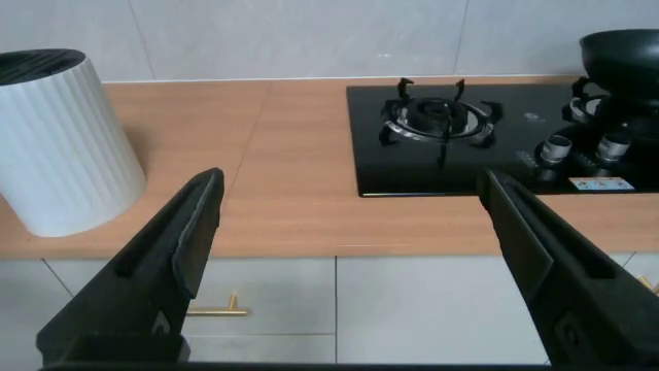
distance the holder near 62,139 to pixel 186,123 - 9.8 in
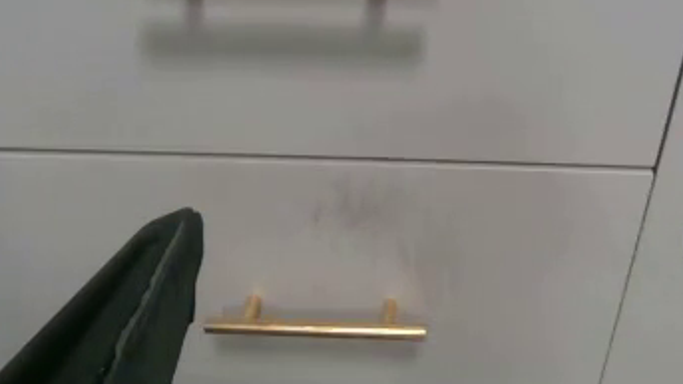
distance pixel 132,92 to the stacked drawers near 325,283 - 6.9 in
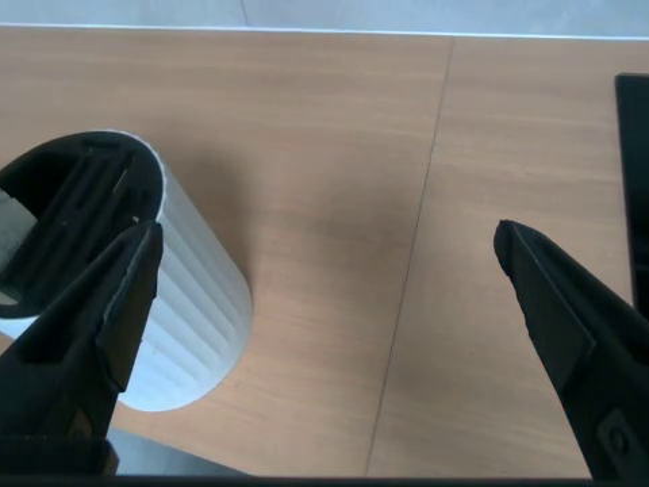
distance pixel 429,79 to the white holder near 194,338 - 17.4 in
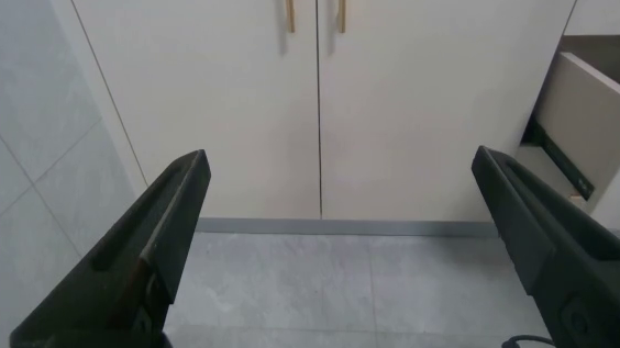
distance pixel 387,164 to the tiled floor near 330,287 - 12.7 in
